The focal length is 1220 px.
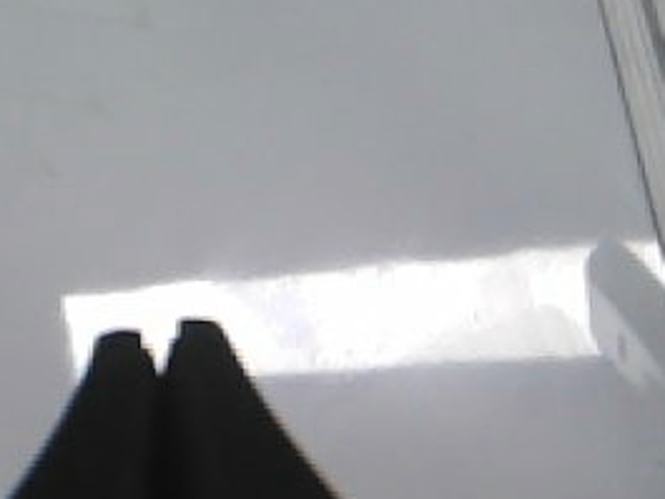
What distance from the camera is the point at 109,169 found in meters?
0.30

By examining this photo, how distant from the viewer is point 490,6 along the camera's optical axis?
314 millimetres

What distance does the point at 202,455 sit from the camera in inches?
3.56

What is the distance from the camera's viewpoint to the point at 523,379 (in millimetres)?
272

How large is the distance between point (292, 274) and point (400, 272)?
24 millimetres

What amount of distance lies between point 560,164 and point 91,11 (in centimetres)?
12.6

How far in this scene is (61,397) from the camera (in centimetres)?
27.3

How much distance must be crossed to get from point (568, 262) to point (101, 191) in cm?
10.9

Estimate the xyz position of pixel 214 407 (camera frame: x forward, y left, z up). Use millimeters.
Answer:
(97, 9, -12)

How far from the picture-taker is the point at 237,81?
12.12 inches

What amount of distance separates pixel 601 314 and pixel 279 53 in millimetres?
99

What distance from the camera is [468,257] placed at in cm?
28.5

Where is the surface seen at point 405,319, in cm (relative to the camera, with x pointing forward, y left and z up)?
(27.9, -1.6, -1.5)

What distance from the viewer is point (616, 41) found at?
12.15 inches

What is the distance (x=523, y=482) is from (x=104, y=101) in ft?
0.44

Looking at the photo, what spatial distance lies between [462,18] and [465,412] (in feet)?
0.33

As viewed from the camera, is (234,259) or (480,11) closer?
(234,259)

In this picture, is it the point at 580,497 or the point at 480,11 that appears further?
the point at 480,11

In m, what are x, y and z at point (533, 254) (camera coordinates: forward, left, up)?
(0.284, -0.044, -0.001)

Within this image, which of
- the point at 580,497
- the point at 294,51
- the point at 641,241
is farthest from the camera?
the point at 294,51

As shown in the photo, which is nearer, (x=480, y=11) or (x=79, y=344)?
(x=79, y=344)

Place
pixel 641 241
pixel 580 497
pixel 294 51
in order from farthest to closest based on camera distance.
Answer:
pixel 294 51 → pixel 641 241 → pixel 580 497

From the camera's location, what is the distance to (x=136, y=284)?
284 mm
